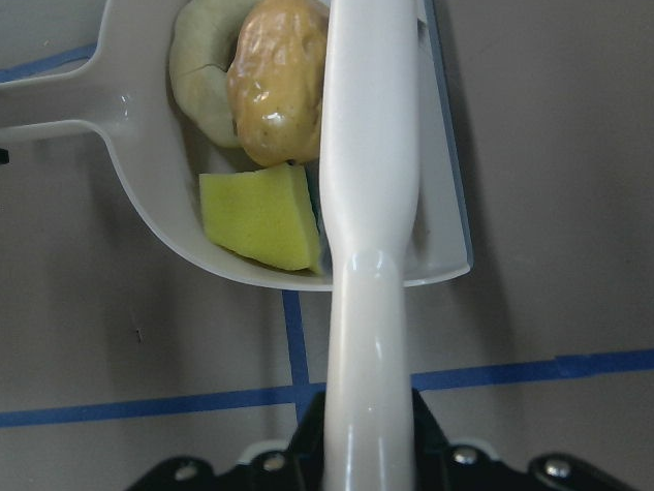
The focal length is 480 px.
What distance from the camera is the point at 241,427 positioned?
10.98 inches

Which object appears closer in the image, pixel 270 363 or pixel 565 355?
pixel 565 355

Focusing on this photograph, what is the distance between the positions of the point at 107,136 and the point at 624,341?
10.82 inches

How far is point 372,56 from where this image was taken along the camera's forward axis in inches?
6.64

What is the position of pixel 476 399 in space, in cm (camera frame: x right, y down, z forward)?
(7.9, 8.1, 25.1)

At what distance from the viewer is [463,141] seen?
261mm

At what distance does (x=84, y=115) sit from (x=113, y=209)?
0.261 feet

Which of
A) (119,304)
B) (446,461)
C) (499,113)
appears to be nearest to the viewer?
(446,461)

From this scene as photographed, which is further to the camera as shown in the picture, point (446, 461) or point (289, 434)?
point (289, 434)

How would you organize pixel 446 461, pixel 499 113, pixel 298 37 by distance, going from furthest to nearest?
pixel 499 113 > pixel 298 37 > pixel 446 461

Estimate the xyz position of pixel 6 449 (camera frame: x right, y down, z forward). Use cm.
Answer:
(-21.1, 13.4, 31.4)

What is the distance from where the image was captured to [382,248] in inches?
5.93

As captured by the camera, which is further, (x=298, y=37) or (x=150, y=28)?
(x=150, y=28)

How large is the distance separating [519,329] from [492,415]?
0.047 meters

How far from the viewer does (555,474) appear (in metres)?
0.101

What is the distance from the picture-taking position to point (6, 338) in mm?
320

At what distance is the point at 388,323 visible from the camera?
14.0 centimetres

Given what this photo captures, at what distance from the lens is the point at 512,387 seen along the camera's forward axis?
248 millimetres

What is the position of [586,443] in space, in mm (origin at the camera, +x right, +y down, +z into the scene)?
(130, 99, 238)

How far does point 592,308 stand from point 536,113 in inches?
4.14

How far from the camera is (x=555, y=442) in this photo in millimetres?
241

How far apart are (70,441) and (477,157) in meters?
0.302

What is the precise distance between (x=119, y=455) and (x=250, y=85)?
0.770 feet
